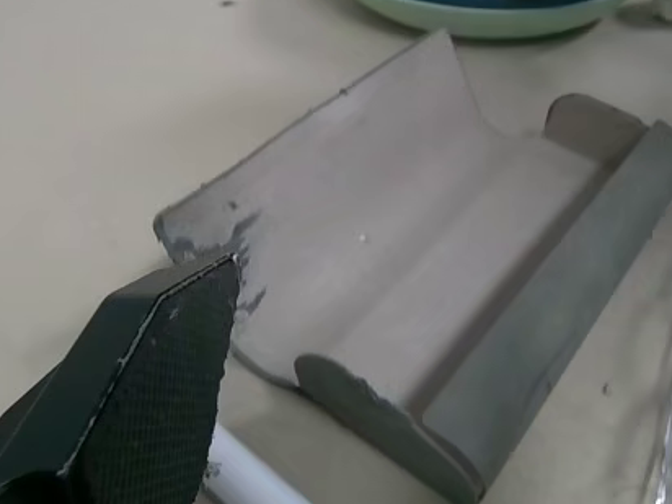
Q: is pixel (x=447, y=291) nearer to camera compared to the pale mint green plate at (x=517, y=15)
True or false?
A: True.
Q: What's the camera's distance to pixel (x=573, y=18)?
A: 31.6 cm.
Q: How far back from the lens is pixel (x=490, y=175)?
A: 25.1 cm.
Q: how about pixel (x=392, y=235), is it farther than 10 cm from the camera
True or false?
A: True.
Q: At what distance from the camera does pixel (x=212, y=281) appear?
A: 9.4 cm.
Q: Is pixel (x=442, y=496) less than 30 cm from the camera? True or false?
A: True.
